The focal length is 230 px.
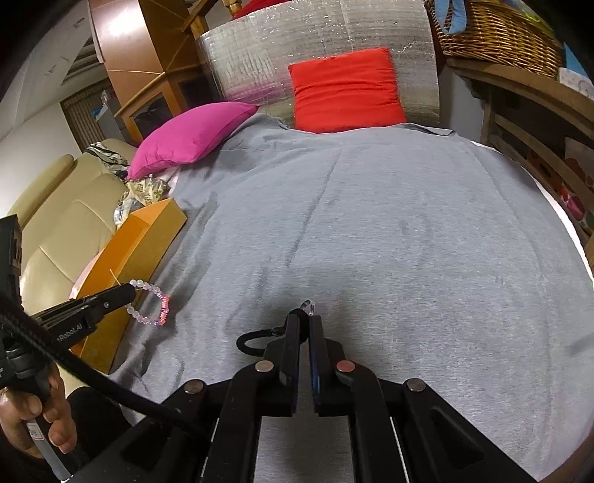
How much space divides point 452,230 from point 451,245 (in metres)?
0.029

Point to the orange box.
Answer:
[130, 253]

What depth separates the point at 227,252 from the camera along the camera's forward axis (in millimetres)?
335

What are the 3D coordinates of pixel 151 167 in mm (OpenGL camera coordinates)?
(-470, 295, -556)

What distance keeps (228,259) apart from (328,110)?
0.646m

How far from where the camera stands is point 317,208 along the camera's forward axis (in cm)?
33.7

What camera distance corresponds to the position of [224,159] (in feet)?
1.896

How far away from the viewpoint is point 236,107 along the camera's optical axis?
60.9 cm

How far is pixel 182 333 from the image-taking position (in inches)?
9.96

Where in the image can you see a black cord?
(256,340)

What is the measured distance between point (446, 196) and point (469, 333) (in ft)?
0.722

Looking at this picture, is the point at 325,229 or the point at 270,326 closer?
the point at 270,326

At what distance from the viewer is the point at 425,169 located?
35.1cm

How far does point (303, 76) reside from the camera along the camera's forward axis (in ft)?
2.193

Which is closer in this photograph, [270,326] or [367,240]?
[270,326]

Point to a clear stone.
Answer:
(308,307)

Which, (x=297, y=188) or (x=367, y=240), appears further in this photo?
(x=297, y=188)

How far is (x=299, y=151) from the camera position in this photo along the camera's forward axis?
52.2cm

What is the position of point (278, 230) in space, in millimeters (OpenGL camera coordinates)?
(-32, 44, -327)

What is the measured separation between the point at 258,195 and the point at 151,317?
291 millimetres
